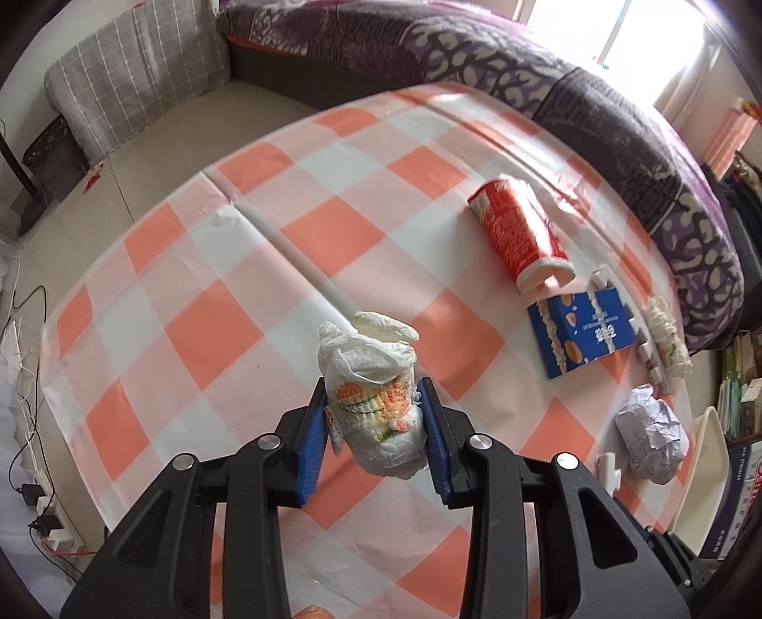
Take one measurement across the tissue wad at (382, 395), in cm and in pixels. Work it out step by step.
Physical size ≈ 3.2 cm
Endpoints: (326, 399), (418, 393)
Size in pixels = √((418 - 326)² + (399 - 393)²) = 92 px
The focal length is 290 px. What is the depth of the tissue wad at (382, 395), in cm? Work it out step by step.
Distance = focal length · physical size / size in pixels = 290 · 3.2 / 92 = 10.1 cm
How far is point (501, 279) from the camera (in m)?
0.205
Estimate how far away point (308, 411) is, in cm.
9.2
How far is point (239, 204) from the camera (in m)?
0.207
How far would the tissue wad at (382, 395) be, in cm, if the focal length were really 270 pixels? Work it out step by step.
Distance = focal length · physical size / size in pixels = 270 · 3.2 / 92 = 9.4 cm
